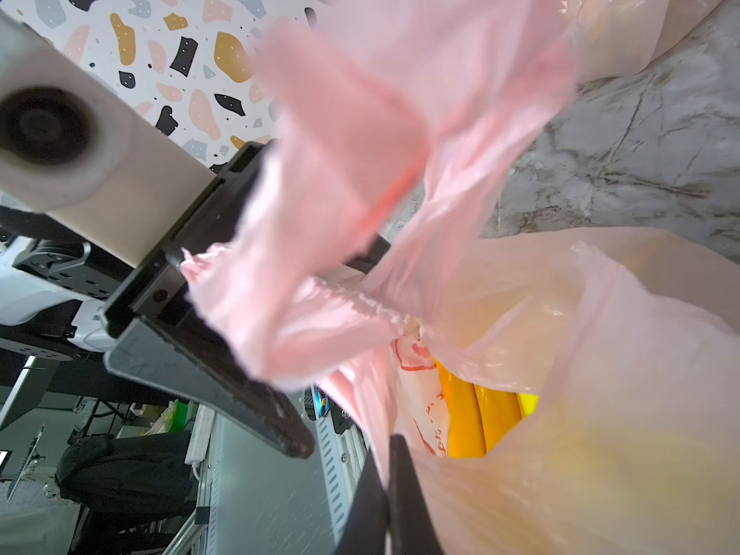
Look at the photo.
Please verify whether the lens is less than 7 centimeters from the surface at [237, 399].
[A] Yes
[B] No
B
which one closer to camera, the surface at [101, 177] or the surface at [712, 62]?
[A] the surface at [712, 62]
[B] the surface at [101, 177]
B
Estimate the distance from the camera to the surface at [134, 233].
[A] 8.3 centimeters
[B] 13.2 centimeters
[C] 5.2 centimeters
B
